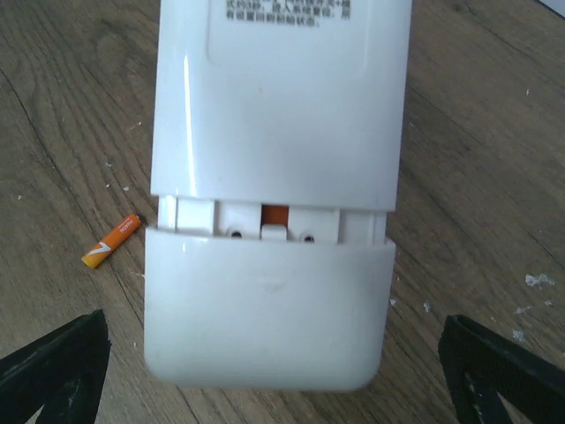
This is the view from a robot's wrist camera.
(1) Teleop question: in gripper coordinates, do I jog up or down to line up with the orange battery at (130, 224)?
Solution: Down
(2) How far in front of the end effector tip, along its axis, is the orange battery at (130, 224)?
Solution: Approximately 13 centimeters
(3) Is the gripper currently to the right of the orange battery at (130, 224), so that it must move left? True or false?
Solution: True
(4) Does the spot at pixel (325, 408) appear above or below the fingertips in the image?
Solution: Below
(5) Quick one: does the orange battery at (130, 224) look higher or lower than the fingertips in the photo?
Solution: Higher
